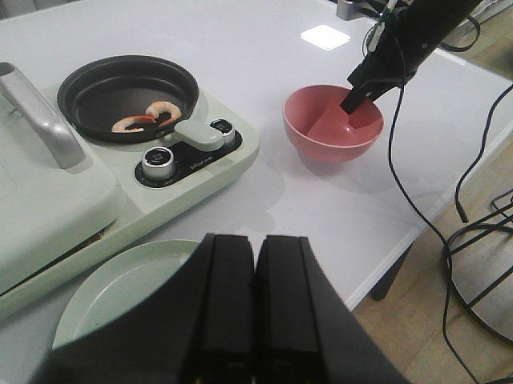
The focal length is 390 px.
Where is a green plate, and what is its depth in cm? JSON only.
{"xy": [131, 276], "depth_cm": 39.1}
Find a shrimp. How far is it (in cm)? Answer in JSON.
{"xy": [159, 107], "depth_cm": 49.3}
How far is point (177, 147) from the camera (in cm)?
44.9
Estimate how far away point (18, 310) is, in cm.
36.4
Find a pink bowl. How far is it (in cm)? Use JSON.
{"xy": [305, 106], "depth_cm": 58.5}
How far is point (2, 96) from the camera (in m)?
0.404
